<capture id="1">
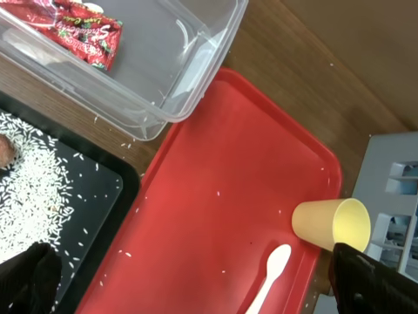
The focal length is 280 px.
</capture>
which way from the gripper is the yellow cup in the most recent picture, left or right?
Right.
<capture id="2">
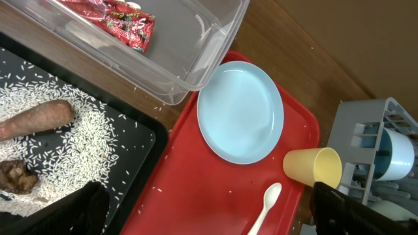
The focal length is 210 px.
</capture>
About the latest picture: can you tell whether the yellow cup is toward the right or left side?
Right.
